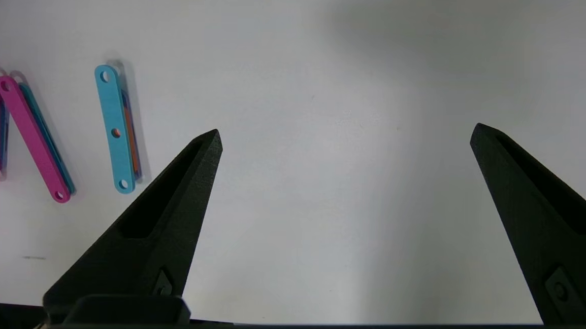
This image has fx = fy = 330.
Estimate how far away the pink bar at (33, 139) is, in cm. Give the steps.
Physical span: about 12.7 cm
Endpoints: (2, 76), (65, 201)
Span in pixels = sqrt((65 - 2)^2 + (201 - 76)^2) = 140 px
Depth = focal length * physical span / span in pixels = 330 * 12.7 / 140 = 29.9 cm
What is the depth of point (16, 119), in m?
0.310
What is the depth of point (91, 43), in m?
0.284
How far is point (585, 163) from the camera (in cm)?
24.0
